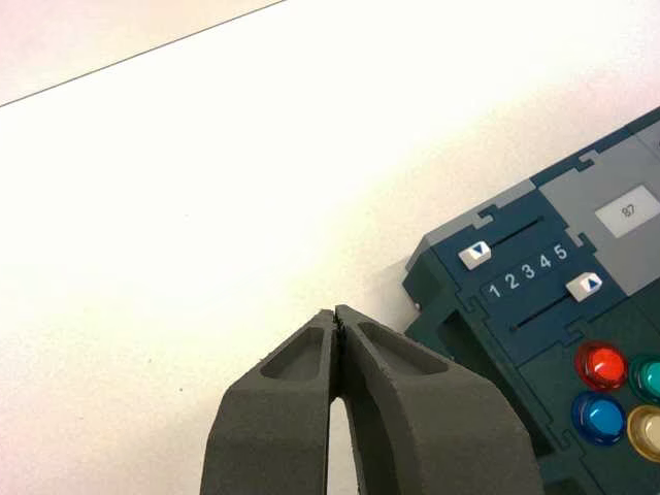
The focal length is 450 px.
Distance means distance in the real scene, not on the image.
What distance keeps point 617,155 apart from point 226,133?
1.210 feet

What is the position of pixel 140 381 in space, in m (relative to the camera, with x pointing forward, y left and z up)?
(0.386, 0.168, -0.119)

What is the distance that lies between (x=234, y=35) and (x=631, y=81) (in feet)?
1.527

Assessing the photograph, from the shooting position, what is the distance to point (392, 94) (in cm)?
51.2

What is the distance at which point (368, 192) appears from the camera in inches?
18.25

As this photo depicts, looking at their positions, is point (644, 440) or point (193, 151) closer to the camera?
point (644, 440)

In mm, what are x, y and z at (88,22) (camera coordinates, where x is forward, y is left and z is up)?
(511, 286, 268)

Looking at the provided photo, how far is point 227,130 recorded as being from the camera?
1.600ft

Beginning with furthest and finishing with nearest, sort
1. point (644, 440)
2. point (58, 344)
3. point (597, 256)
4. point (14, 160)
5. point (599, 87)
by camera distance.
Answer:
1. point (599, 87)
2. point (14, 160)
3. point (58, 344)
4. point (597, 256)
5. point (644, 440)

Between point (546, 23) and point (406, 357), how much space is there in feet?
1.962

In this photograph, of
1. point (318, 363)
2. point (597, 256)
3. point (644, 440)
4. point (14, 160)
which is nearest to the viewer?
point (318, 363)

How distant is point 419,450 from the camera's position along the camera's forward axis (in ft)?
0.231

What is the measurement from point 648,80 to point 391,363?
592mm

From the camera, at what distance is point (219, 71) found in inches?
20.37

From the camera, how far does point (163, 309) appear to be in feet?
1.347

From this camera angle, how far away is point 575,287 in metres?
0.323

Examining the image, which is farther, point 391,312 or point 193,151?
point 193,151

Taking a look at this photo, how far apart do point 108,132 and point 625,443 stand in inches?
21.19

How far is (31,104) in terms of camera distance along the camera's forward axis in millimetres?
496

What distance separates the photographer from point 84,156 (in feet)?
1.545

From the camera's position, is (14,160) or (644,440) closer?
(644,440)

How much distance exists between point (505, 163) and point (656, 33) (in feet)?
0.899

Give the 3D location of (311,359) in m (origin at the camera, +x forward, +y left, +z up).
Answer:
(0.099, 0.004, -0.025)
